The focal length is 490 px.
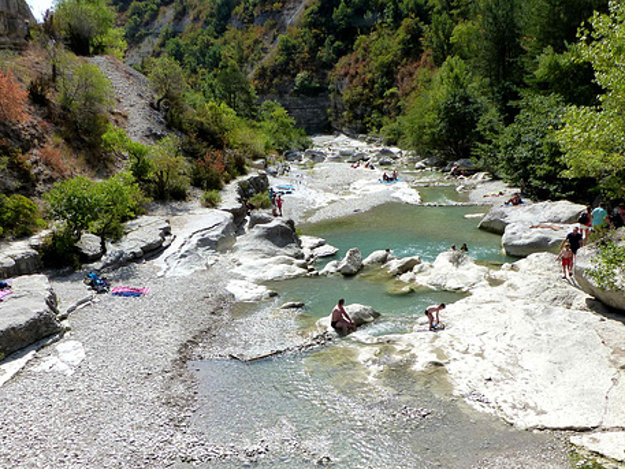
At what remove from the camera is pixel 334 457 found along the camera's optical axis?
431 inches

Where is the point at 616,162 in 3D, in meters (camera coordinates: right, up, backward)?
(12.54, 2.96, -21.53)

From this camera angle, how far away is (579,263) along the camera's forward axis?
724 inches

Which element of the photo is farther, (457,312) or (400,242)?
(400,242)

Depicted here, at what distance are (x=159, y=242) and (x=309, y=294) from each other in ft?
28.9

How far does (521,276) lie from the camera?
21007 mm

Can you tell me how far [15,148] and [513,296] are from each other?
25698 mm

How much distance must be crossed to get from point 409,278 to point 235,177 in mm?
22201

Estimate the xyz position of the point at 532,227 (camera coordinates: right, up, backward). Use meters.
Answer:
(11.10, 0.30, -25.80)

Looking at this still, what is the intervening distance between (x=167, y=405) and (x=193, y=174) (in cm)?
2532

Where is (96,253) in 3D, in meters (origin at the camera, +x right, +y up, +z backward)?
(-10.09, -0.90, -22.27)

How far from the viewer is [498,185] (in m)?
41.4

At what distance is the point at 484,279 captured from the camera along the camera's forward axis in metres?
21.5

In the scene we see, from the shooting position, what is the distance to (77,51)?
45721 millimetres

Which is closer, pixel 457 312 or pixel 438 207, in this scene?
pixel 457 312

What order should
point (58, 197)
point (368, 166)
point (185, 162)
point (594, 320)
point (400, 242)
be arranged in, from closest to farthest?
1. point (594, 320)
2. point (58, 197)
3. point (400, 242)
4. point (185, 162)
5. point (368, 166)

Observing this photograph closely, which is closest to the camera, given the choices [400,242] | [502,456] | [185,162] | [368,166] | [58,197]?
[502,456]

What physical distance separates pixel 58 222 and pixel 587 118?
24.5 metres

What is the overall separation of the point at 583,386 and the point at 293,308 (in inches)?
394

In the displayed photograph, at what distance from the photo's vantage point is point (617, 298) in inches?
649

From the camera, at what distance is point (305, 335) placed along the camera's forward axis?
16.8 m

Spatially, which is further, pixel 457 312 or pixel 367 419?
pixel 457 312

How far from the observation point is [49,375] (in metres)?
13.3
